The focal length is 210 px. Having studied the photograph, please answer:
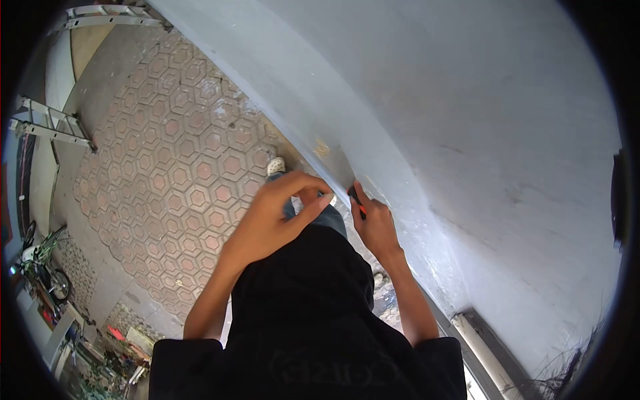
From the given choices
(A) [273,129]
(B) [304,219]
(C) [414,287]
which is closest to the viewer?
(B) [304,219]

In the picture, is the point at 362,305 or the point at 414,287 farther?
the point at 362,305

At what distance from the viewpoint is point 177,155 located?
44.36 inches

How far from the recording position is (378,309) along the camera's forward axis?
0.672m

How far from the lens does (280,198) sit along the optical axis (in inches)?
8.81

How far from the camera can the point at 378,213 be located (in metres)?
0.362

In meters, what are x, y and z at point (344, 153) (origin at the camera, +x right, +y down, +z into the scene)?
(0.065, -0.107, 0.446)

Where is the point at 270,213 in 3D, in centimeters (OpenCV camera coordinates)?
(-4.9, 1.4, 22.2)

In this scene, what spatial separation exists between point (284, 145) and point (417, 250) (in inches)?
38.44

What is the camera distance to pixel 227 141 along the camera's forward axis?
45.61 inches

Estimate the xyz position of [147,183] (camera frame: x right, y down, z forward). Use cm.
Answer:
(-124.2, -13.0, 114.5)

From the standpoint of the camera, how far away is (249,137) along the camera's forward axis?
3.859 ft

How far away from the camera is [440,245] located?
0.578 m

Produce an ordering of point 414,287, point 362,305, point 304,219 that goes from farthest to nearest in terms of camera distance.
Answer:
1. point 362,305
2. point 414,287
3. point 304,219

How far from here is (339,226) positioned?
77.6 cm

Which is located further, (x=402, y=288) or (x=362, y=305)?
(x=362, y=305)

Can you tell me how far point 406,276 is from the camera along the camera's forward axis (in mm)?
347

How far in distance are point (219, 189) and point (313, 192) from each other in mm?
1167

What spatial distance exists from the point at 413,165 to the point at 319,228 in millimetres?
255

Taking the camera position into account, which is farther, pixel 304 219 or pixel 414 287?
pixel 414 287

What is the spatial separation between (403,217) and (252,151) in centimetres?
98.9

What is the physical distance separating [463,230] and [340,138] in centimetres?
34.8

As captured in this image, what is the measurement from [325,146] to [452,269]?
2.176 feet
